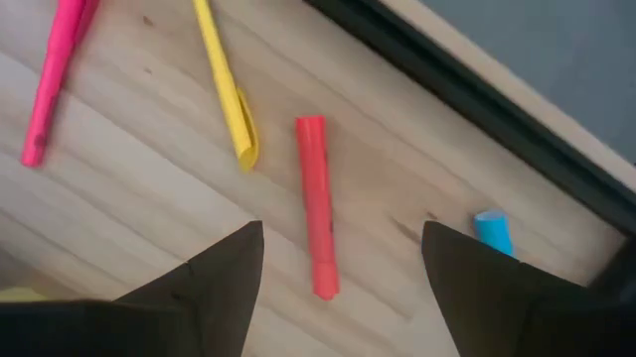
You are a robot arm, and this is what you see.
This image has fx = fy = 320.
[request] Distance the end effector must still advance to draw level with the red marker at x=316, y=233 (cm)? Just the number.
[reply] 8.6
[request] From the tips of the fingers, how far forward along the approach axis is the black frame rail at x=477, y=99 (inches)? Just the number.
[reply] 4.1
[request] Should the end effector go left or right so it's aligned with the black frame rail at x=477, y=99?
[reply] right
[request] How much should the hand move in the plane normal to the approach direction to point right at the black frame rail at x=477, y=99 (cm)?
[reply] right 8.9; up 3.4
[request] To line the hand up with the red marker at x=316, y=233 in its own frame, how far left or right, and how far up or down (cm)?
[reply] left 1.0; down 4.9
